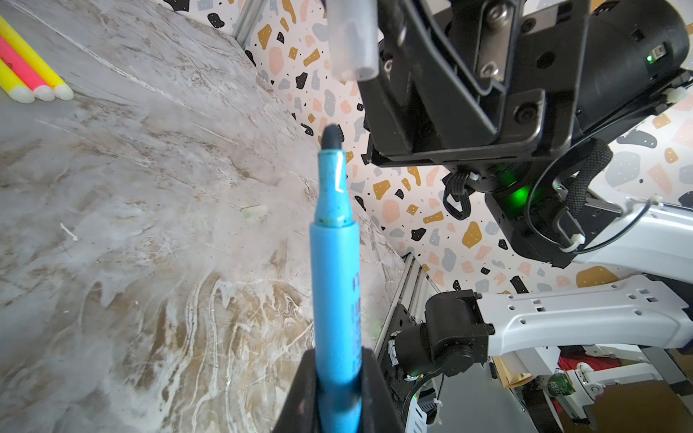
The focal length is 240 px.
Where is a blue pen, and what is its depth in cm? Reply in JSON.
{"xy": [328, 292], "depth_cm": 6.3}
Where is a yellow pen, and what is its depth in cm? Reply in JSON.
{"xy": [63, 92], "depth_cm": 25.0}
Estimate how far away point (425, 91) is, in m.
0.091
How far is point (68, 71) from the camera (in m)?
0.277
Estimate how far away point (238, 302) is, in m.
0.271
